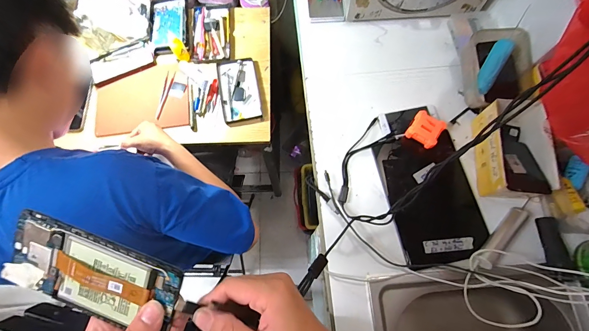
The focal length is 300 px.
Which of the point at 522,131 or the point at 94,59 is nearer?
the point at 522,131

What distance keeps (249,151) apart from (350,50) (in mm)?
811

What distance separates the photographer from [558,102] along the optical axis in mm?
545

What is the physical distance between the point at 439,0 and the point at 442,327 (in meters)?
0.770

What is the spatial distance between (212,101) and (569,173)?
2.672 ft

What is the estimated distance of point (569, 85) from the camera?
52.9cm

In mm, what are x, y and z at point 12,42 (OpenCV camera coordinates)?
(-380, -165, 399)

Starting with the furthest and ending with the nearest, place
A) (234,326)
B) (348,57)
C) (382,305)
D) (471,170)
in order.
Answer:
(348,57) → (471,170) → (382,305) → (234,326)

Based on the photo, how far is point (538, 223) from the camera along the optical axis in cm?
58.6

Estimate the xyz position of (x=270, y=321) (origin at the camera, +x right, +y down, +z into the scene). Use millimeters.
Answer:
(-20, 132, 251)

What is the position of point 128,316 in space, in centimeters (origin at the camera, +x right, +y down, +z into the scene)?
(-14.2, 12.9, 25.4)

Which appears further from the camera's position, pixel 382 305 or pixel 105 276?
pixel 382 305

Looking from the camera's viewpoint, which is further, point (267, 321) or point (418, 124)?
point (418, 124)

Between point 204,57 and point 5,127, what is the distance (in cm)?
50.2

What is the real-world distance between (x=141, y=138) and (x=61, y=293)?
0.457 meters

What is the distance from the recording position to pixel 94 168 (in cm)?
41.6

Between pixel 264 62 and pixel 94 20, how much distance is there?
1.529ft

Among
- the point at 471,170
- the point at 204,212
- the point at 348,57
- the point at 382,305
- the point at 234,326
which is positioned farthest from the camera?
the point at 348,57

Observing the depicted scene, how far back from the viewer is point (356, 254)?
60.0cm

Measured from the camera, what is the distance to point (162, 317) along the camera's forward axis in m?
0.247

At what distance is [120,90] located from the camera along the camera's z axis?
81.5 centimetres

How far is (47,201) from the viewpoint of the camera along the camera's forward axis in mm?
408

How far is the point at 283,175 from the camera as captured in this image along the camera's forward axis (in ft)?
4.573
